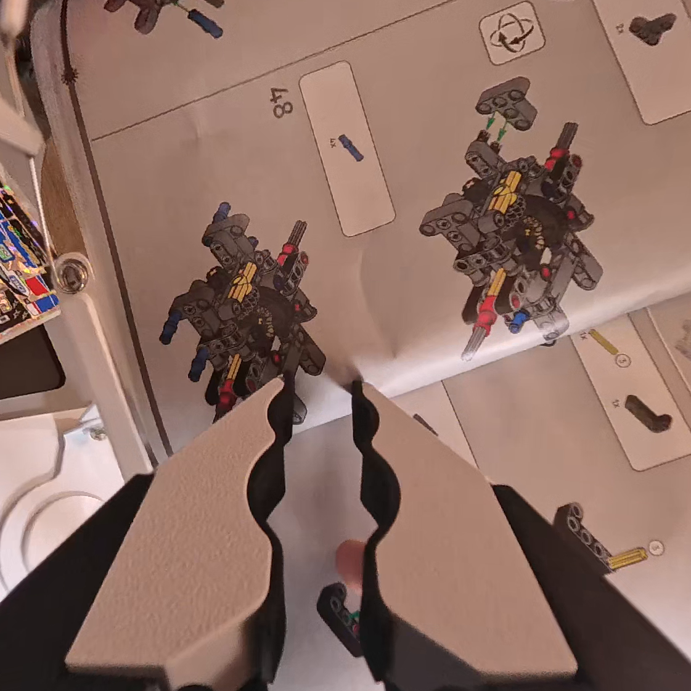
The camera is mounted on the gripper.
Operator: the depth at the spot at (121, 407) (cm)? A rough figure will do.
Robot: It's 16 cm away.
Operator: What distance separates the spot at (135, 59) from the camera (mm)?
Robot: It's 184 mm away.
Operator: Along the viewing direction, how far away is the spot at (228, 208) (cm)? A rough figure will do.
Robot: Around 17 cm.
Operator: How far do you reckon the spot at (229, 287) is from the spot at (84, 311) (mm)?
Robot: My estimate is 49 mm.
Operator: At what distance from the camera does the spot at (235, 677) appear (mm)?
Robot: That's 63 mm.
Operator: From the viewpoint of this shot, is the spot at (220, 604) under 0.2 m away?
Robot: Yes
